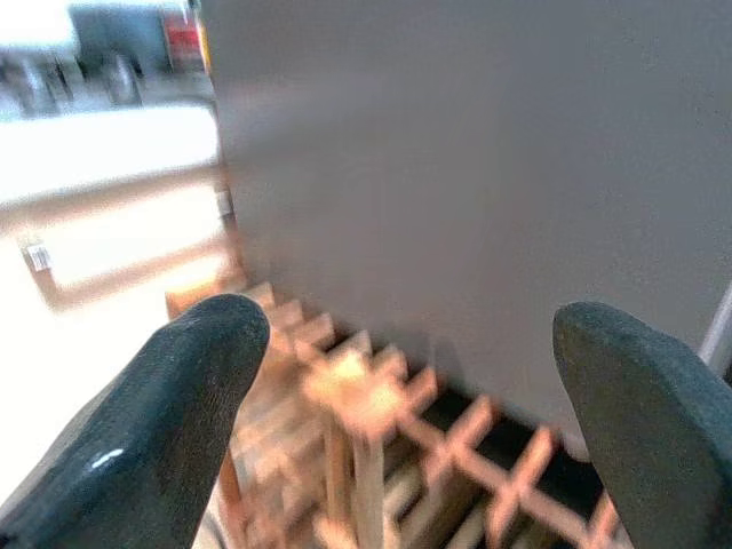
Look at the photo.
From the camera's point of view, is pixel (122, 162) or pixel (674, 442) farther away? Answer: pixel (122, 162)
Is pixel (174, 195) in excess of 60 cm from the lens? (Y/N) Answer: N
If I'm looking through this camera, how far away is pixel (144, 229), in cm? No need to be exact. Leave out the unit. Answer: 44
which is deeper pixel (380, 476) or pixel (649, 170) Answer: pixel (380, 476)
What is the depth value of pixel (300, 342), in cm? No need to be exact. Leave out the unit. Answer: 43
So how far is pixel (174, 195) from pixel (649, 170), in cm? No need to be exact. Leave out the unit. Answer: 40
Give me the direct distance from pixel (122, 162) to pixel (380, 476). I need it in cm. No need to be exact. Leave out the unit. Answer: 34
